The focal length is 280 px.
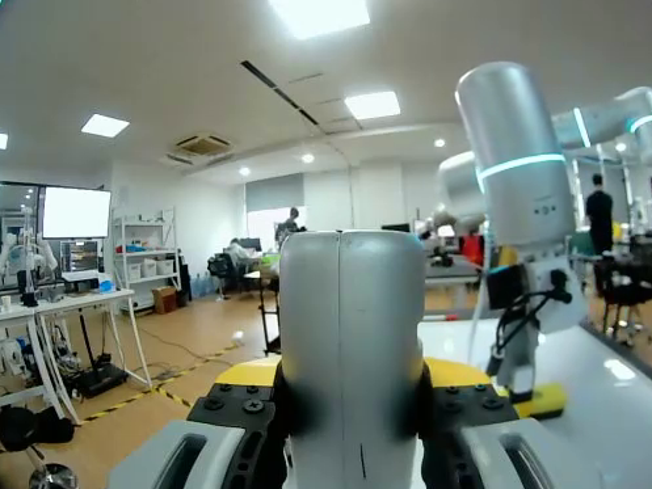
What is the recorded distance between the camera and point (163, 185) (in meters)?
4.45

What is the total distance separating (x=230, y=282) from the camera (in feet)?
16.79

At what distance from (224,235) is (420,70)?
478.2 cm

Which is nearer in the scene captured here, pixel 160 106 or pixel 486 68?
pixel 486 68

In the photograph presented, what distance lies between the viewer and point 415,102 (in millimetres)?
3026

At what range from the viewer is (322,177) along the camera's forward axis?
519.6cm

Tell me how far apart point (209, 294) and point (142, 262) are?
5.231ft

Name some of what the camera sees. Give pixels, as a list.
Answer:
- probe (353, 310)

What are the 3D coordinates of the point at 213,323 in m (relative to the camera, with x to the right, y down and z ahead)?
(-1.514, 1.033, 3.379)

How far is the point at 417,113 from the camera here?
130.43 inches

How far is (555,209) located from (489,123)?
0.333ft

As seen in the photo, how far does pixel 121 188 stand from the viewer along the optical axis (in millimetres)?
3715

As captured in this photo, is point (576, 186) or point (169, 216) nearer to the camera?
point (576, 186)

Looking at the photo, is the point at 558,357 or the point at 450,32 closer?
the point at 558,357

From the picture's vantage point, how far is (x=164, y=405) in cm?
137.5

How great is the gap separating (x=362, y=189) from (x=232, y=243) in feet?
8.66

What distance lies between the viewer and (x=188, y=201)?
16.161ft

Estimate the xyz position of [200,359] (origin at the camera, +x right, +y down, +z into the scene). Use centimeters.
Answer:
(-116.7, 103.6, 219.0)
